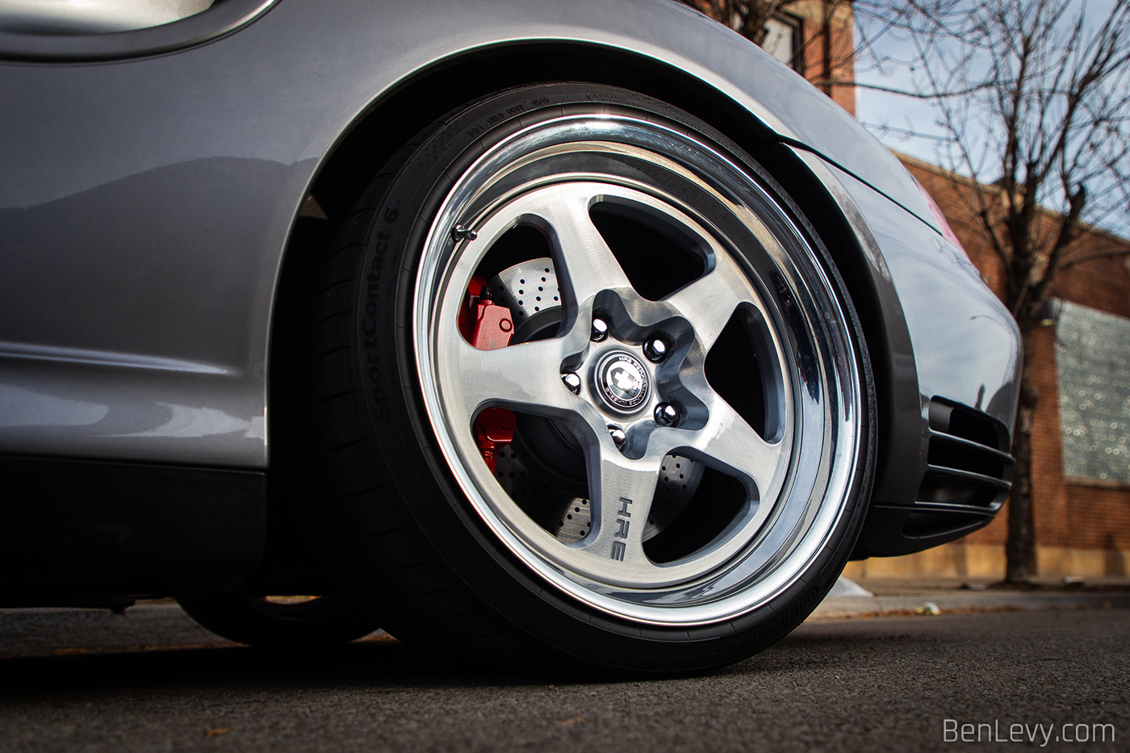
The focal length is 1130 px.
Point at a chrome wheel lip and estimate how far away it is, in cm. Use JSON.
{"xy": [819, 405], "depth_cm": 124.8}
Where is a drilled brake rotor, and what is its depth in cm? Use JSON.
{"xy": [555, 440], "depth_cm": 117.7}
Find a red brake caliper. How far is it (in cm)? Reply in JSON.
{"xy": [488, 338], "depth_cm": 115.1}
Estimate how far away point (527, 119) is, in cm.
109.5
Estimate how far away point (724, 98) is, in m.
1.24
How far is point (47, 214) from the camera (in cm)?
89.7
